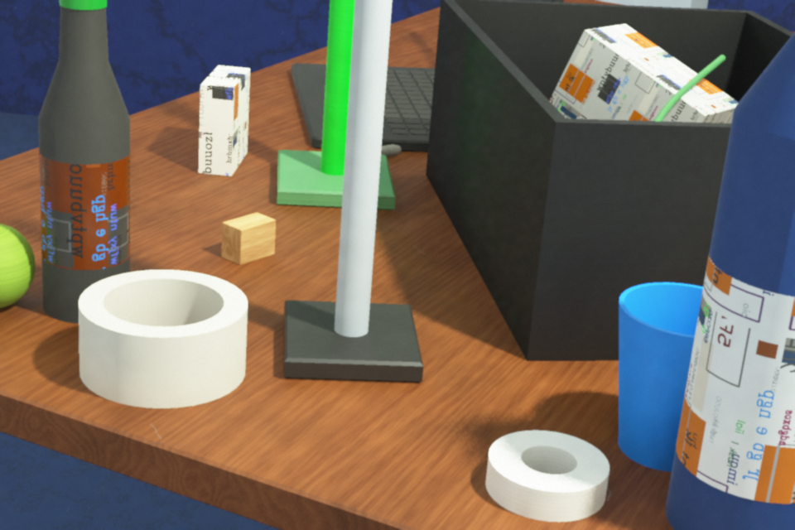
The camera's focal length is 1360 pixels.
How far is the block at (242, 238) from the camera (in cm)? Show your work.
Physical size ≈ 4.2 cm
Opposite edges: (222, 238), (274, 239)
Size in pixels = √((274 − 222)² + (239 − 238)²) = 52 px
Depth = focal length × physical size / size in pixels = 1360 × 4.2 / 52 = 109.8 cm
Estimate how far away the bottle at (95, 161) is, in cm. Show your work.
Physical size ≈ 5.9 cm
Opposite edges: (39, 161), (129, 161)
Size in pixels = 129 − 39 = 90 px
Depth = focal length × physical size / size in pixels = 1360 × 5.9 / 90 = 89.2 cm
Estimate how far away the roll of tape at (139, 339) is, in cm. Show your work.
Physical size ≈ 10.2 cm
Opposite edges: (79, 339), (246, 339)
Size in pixels = 246 − 79 = 167 px
Depth = focal length × physical size / size in pixels = 1360 × 10.2 / 167 = 83.1 cm
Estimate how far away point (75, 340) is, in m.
0.912
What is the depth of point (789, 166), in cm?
64.5
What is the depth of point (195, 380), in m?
0.834
